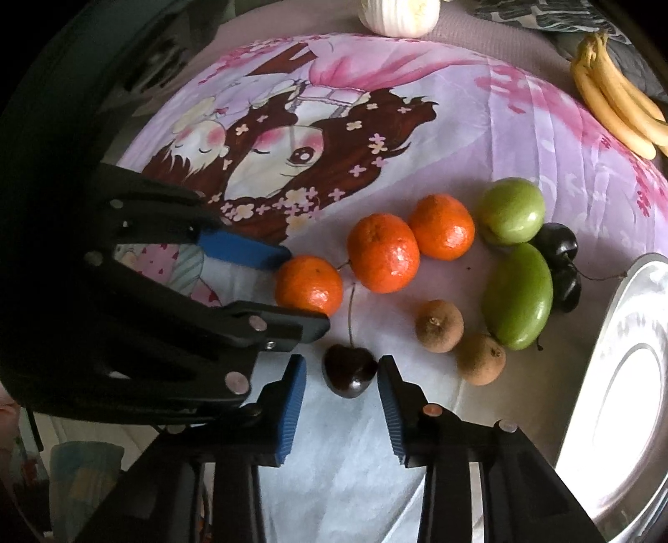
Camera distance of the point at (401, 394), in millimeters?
88 mm
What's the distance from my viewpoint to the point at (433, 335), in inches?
4.5 in
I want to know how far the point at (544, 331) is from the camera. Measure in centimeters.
11.2 cm
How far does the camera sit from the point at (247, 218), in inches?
6.9 in
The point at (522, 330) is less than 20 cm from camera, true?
yes
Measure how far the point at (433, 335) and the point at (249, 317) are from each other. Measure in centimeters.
8.1 cm
